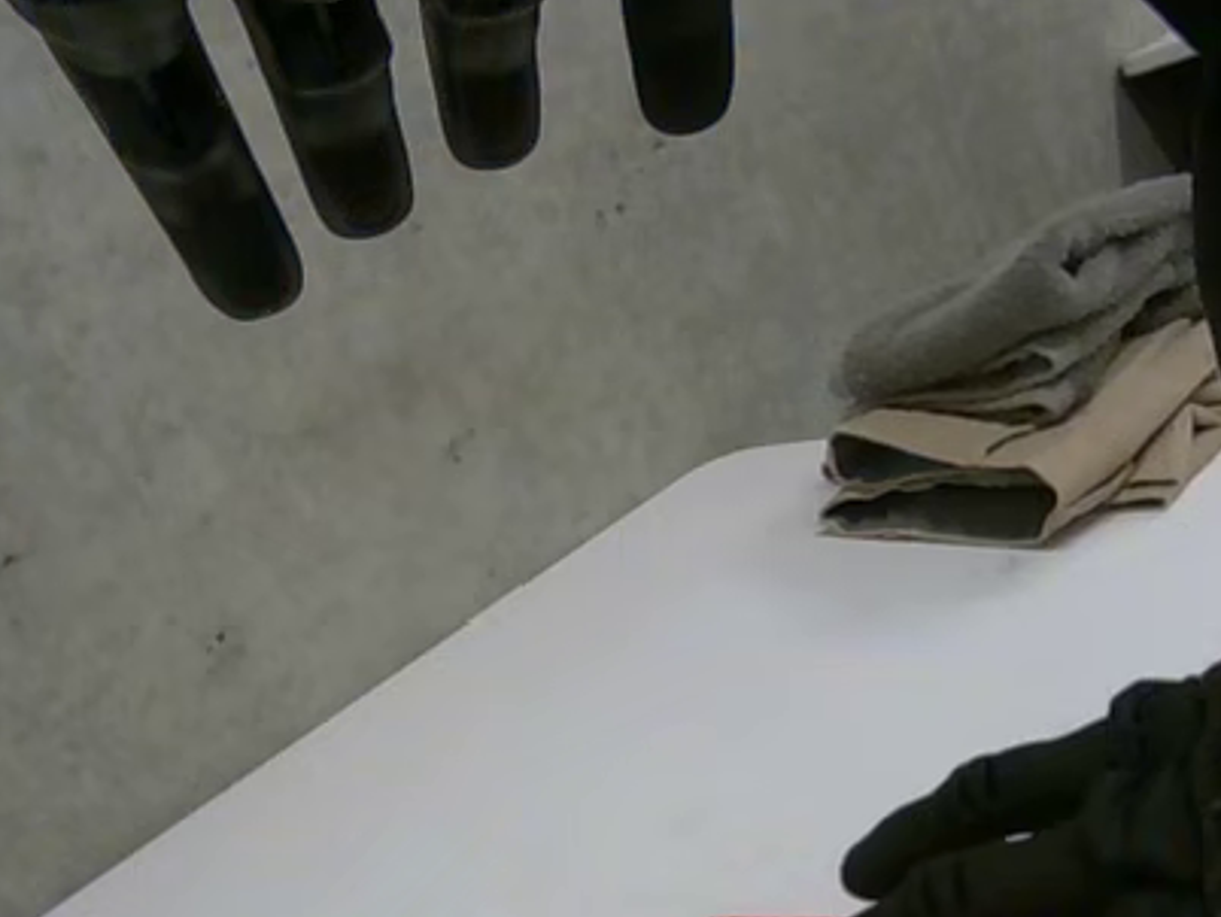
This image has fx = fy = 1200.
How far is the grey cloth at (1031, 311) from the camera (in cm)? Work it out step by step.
True span ≈ 8.3 cm
Opposite edges: (999, 256), (1084, 403)
Apparent span = √((1084 − 999)² + (403 − 256)²) = 170 px
Depth = focal length × true span ÷ apparent span = 1200 × 8.3 ÷ 170 = 58.6 cm
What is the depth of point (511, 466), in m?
0.844
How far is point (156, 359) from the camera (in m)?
0.663
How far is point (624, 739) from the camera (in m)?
0.548
